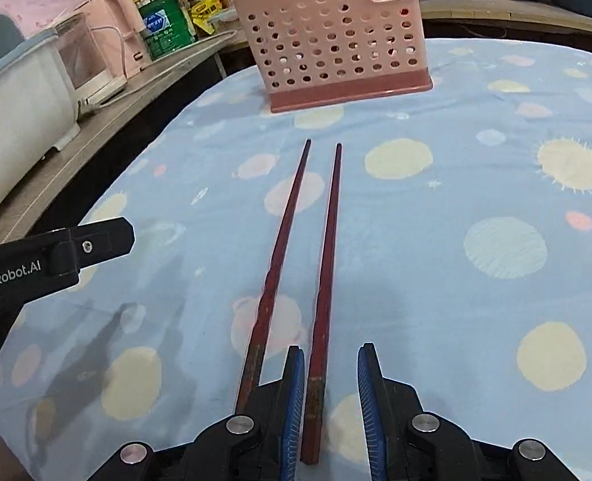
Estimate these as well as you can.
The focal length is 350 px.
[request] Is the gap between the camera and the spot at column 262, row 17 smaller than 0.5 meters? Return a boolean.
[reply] True
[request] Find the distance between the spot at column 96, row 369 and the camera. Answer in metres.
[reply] 0.204 meters.
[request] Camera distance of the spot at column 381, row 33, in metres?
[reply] 0.298 meters.
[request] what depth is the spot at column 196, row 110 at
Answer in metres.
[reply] 0.504 meters.
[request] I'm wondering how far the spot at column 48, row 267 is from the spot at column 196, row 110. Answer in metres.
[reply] 0.467 meters.
